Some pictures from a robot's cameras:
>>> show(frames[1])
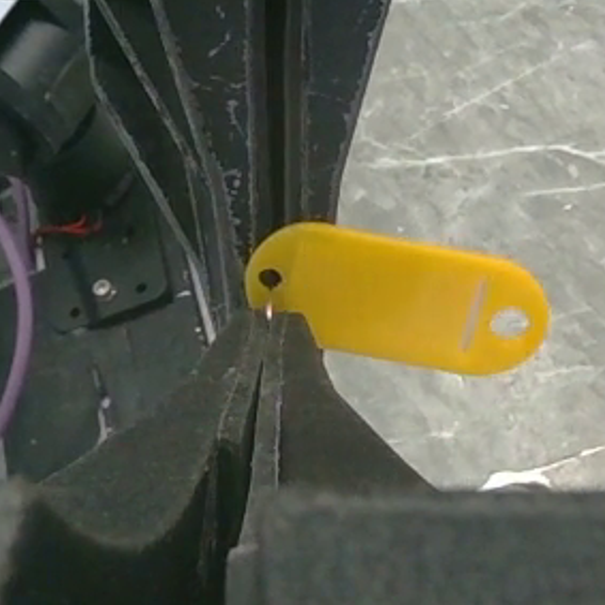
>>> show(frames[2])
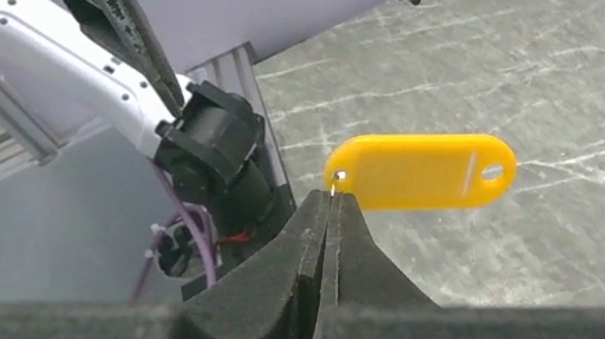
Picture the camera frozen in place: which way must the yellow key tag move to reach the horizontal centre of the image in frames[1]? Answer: left
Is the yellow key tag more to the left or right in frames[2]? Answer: right
